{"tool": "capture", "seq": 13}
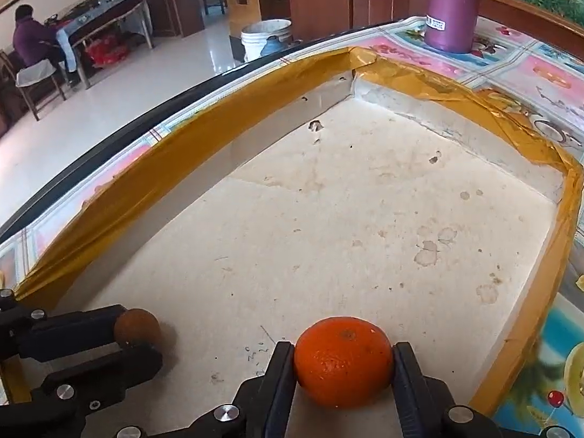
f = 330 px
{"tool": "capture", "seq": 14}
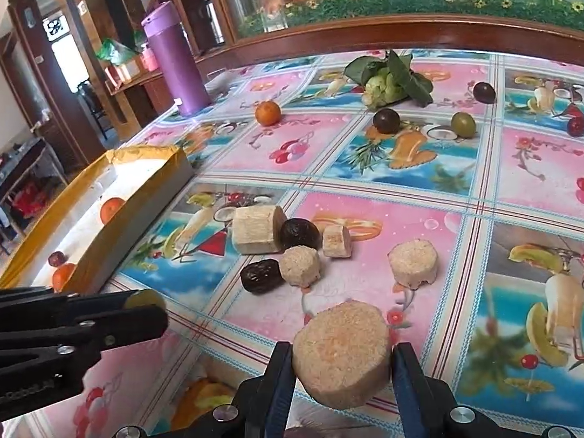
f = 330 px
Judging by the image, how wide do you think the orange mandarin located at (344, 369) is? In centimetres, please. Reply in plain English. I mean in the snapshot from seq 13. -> I'd put it at 3.3cm.
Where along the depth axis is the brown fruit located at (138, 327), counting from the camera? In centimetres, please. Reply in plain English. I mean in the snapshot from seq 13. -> I'd say 12.6cm.
